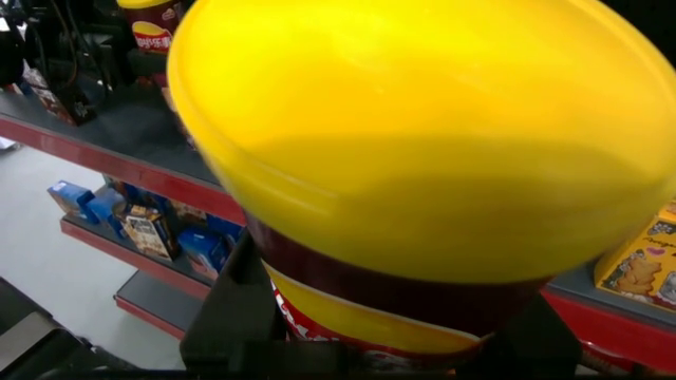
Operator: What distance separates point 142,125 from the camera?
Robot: Roughly 0.612m.
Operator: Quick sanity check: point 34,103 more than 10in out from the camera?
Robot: Yes.
